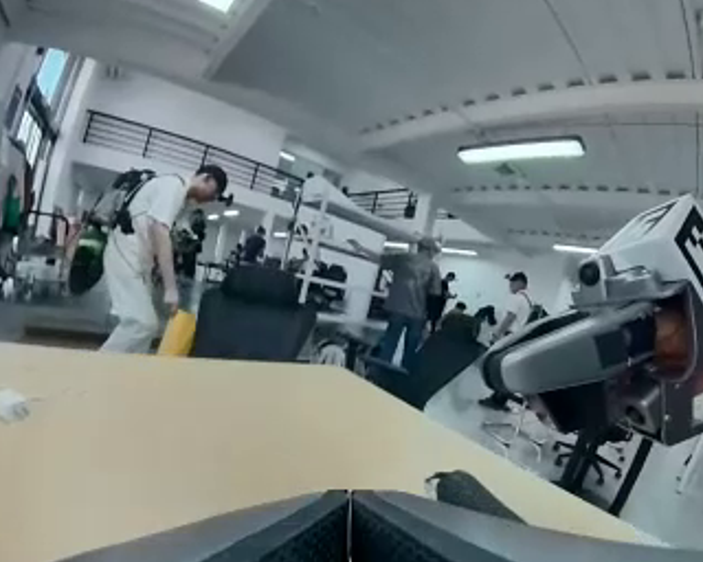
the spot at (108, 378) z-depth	21.4 inches
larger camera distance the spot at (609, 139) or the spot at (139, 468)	the spot at (609, 139)
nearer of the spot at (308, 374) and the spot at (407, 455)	the spot at (407, 455)
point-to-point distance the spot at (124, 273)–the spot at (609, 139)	153.1 inches
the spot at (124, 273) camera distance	62.6 inches
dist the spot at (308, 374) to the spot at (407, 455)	17.0 inches
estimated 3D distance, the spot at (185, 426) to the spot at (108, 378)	8.9 inches
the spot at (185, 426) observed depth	18.4 inches
